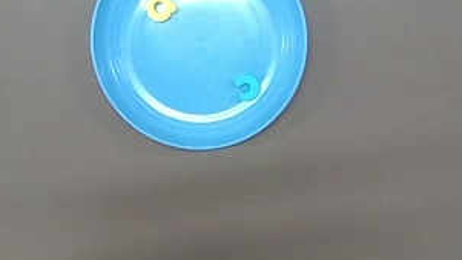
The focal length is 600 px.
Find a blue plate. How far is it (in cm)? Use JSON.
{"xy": [197, 33], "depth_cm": 55.7}
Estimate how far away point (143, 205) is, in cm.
58.6
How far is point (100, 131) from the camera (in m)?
0.575
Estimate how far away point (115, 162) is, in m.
0.579
